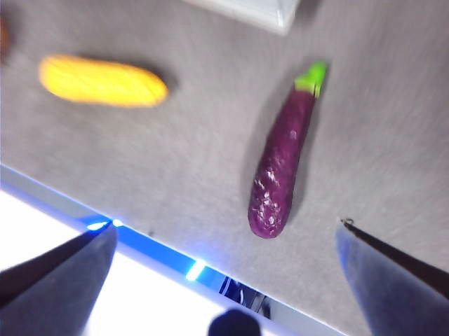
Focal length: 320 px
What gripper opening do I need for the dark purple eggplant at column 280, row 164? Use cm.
3.4 centimetres
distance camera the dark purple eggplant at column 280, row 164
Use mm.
289 millimetres
